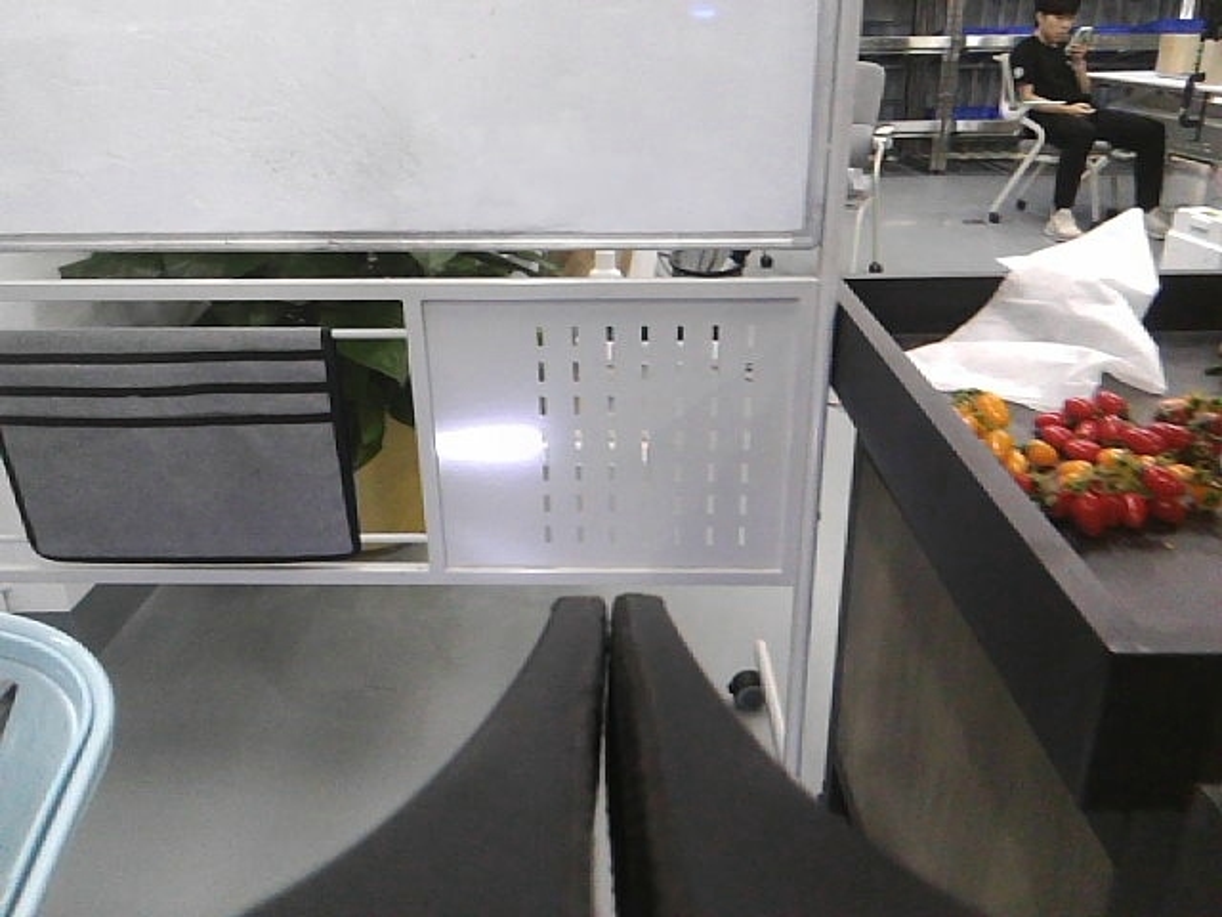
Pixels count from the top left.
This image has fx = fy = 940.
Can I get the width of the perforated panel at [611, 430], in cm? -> Something like 42.7 cm.
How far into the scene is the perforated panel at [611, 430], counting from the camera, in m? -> Roughly 1.125 m from the viewpoint.
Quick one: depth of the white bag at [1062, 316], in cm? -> Somewhere near 105.8 cm.
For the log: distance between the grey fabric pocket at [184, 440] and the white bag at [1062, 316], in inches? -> Around 40.1 in.
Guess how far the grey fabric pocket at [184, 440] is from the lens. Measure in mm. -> 1118 mm from the camera.
